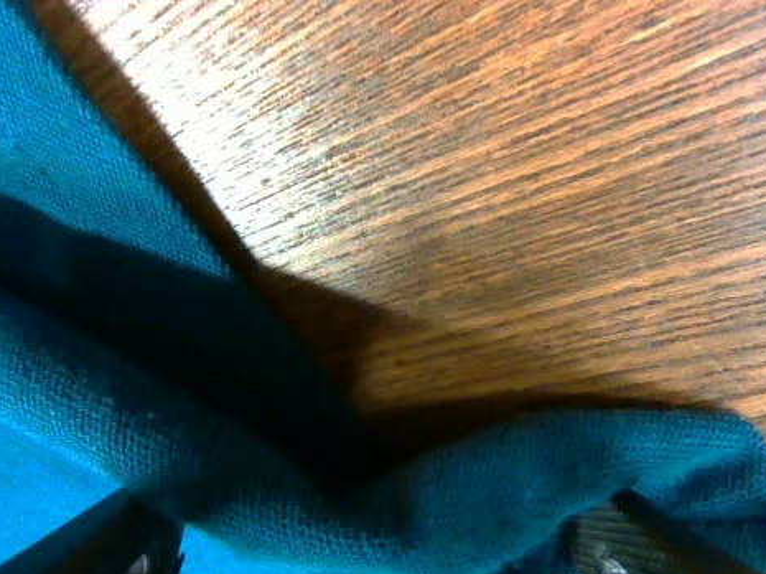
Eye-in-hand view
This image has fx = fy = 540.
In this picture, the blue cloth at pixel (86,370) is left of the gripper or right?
Should be left.

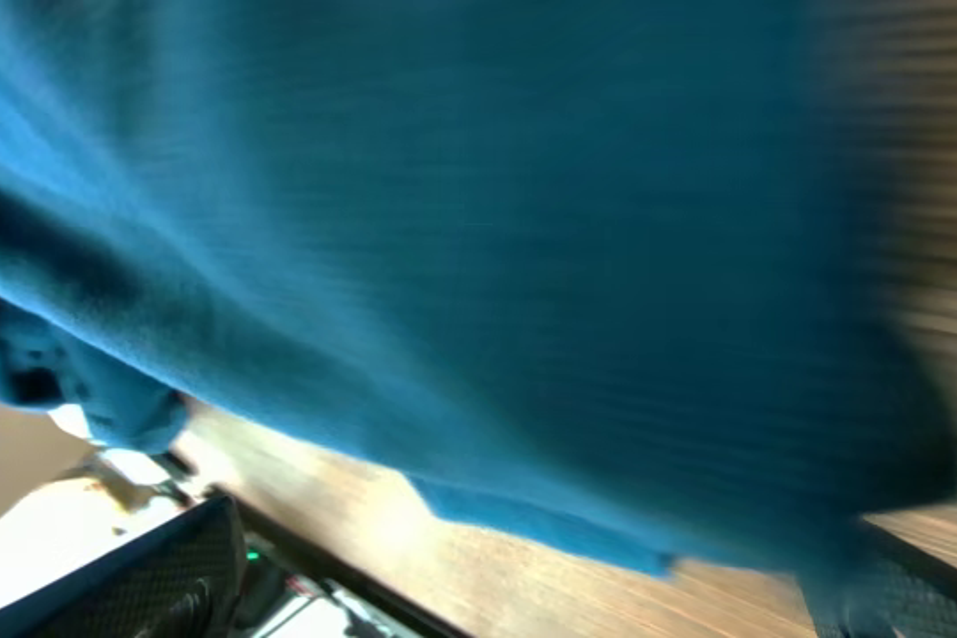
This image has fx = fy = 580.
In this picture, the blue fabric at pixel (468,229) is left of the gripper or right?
Should be left.

